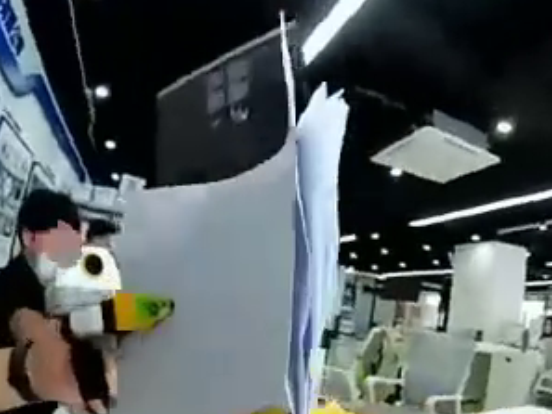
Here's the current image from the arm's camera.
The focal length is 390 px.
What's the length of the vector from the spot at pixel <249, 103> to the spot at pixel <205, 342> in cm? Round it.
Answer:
Just about 75 cm.
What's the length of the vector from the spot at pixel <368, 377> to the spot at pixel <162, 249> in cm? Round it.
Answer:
Just about 228 cm.
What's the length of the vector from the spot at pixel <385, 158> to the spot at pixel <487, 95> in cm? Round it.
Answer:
Just about 117 cm.
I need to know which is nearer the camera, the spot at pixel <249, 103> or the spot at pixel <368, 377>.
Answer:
The spot at pixel <249, 103>, by the look of it.
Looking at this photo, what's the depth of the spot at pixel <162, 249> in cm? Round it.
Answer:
Around 28 cm.
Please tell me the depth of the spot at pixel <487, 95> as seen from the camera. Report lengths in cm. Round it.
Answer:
Roughly 285 cm from the viewpoint.
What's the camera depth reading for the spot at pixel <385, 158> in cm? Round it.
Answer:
363 cm, roughly.
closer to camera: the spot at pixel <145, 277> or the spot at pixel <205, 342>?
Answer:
The spot at pixel <205, 342> sits closer.
